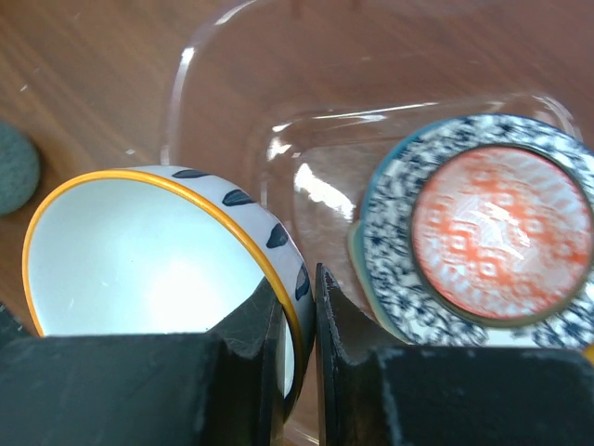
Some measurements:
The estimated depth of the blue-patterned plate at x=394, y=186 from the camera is 31.7 centimeters.
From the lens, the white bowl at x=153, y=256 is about 16.7 centimeters away.
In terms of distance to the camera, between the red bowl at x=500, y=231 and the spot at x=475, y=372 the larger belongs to the red bowl at x=500, y=231.
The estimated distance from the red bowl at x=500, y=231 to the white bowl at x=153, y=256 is 25.8 centimeters.
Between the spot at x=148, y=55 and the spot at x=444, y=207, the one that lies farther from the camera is the spot at x=148, y=55.
